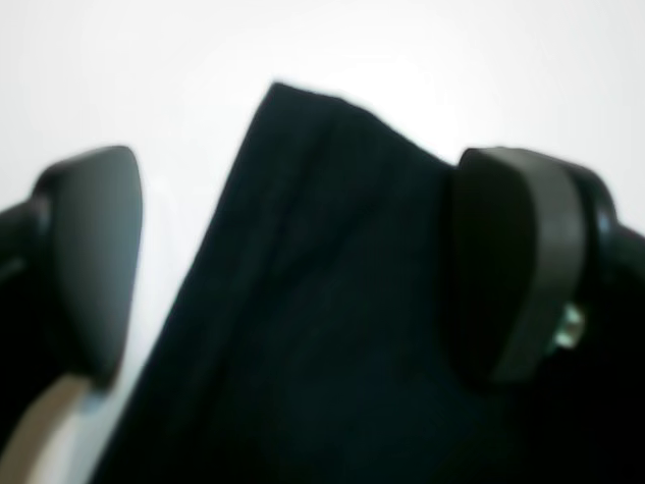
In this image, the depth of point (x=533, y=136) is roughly 12.5 cm.
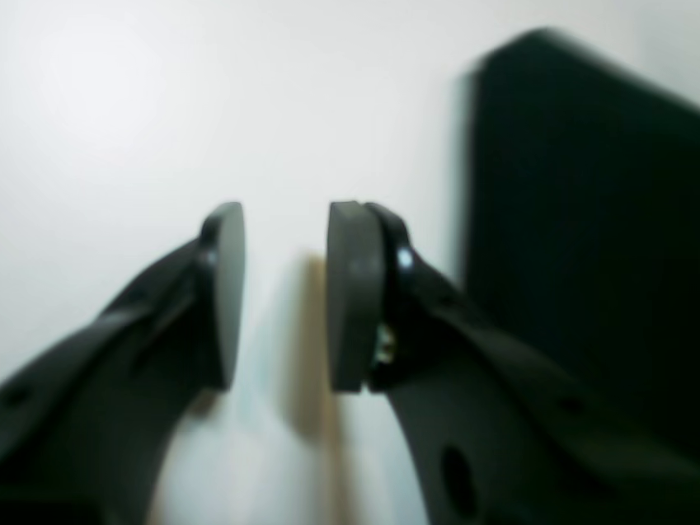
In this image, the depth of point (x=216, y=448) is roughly 12.1 cm.
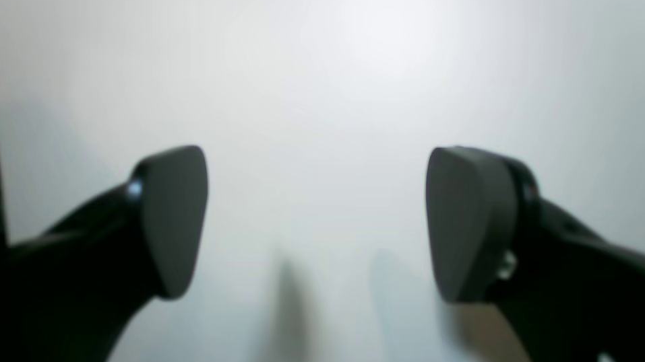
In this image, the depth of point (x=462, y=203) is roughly 7.7 cm.
